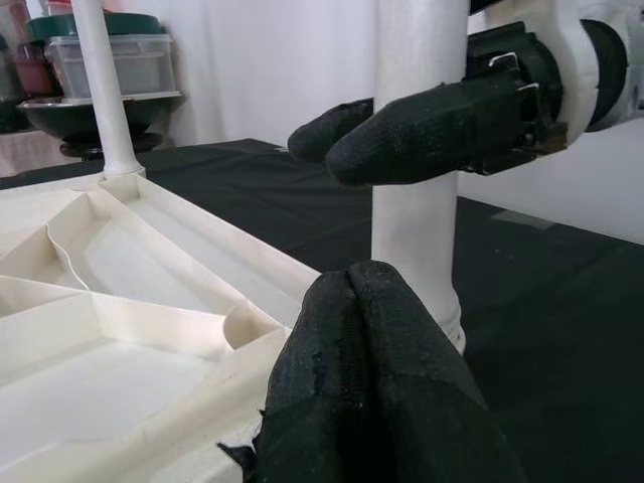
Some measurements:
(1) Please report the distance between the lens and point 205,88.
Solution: 0.928 m
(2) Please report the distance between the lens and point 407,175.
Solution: 0.130 m
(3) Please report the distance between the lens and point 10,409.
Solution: 0.193 m
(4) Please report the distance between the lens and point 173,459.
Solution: 0.153 m
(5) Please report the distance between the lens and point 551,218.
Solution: 0.439 m
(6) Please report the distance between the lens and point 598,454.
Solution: 0.177 m
